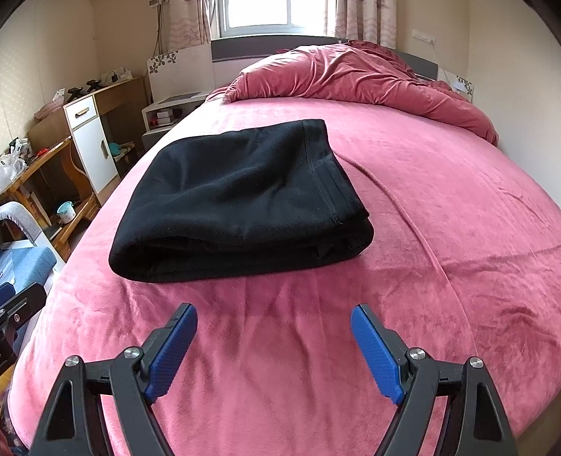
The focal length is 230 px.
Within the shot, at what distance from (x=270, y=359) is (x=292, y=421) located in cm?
6.0

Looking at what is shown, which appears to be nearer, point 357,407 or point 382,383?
point 382,383

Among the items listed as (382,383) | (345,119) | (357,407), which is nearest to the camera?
(382,383)

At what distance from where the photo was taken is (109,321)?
0.619 ft

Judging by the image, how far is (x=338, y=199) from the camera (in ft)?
0.68

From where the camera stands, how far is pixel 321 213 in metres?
0.20

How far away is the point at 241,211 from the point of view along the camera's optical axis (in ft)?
0.73

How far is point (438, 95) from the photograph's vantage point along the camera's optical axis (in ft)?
3.02

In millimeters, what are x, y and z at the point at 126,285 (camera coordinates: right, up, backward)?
(-185, -66, -226)

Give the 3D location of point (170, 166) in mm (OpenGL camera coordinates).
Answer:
(-150, 86, -287)

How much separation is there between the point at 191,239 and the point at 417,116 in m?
1.25

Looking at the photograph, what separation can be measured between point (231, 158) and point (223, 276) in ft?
0.50

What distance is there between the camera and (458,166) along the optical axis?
515mm

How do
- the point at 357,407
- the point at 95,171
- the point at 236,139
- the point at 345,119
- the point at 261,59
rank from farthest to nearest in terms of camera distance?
the point at 261,59
the point at 95,171
the point at 345,119
the point at 236,139
the point at 357,407

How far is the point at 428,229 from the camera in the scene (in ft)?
0.98

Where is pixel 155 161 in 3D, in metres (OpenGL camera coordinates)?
(-0.187, 0.103, -0.303)

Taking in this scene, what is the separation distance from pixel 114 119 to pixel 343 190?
234.4 centimetres

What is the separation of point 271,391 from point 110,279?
0.781 ft

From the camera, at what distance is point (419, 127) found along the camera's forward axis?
30.29 inches

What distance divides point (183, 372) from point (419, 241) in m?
0.32

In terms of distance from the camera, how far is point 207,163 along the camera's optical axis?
0.29 m

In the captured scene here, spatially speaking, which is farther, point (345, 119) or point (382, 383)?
point (345, 119)

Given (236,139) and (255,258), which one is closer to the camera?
(255,258)
